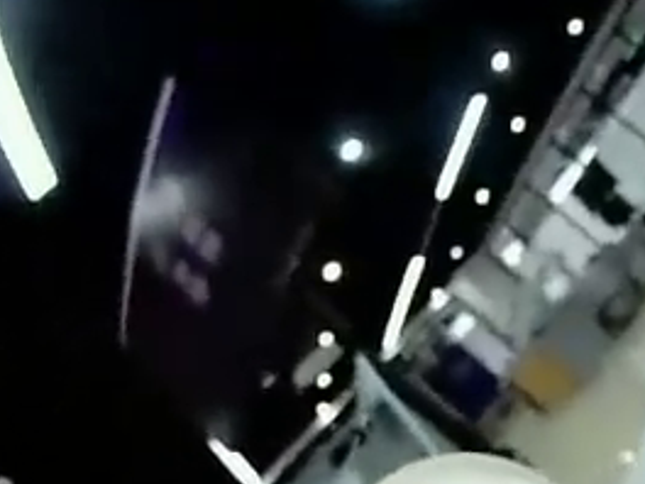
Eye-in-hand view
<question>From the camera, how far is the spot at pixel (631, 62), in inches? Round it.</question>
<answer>185</answer>
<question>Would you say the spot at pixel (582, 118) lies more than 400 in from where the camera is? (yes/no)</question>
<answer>no</answer>
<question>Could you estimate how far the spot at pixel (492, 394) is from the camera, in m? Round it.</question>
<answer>5.24</answer>
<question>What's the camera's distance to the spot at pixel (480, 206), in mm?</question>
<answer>5599</answer>
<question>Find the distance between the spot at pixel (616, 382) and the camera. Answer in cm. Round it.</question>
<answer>381</answer>
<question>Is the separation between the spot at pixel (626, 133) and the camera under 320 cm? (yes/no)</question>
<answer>no</answer>
